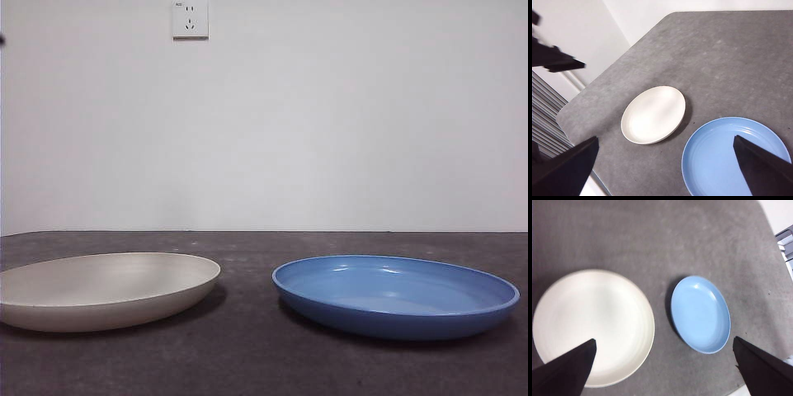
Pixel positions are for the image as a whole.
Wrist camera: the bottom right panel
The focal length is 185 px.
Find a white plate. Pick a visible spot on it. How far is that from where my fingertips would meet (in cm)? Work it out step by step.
Where the fingertips would meet: pixel (667, 342), depth ≈ 12.3 cm
White plate: pixel (593, 327), depth ≈ 34.2 cm
Ahead = object depth - fingertip depth = 34.2 - 12.3 = 21.9 cm
Right of the fingertips ≈ -13.4 cm
Down from the fingertips ≈ 2.3 cm
Total distance = √(ahead² + right² + down²) = √(21.9² + (-13.4)² + 2.3²) = 25.8 cm
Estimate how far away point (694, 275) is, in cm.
53.9
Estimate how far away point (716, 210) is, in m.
0.731
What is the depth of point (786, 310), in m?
0.793
